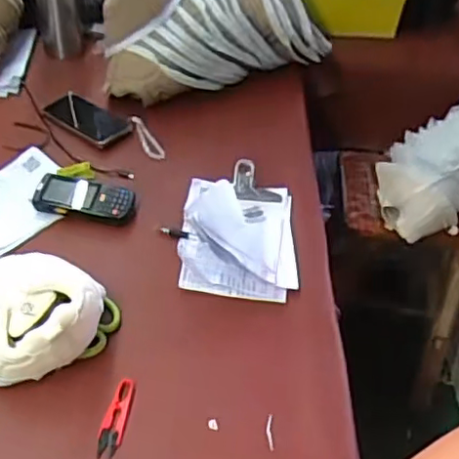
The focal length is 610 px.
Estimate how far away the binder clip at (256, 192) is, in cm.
95.1
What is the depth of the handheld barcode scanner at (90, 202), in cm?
93.8
